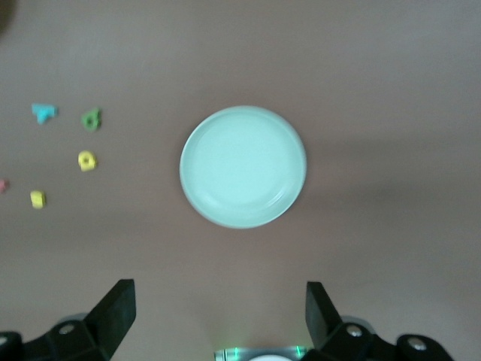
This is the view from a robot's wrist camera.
Find the depth of the green plate @ (242, 166). No need to be exact. Tell me briefly.
=> Around 48 cm.
In the wrist view, how should the gripper be shifted to sit in line with the green plate @ (242, 166)? No need to be exact. Answer in a sentence.
=> The offset is 1 cm right and 5 cm up.
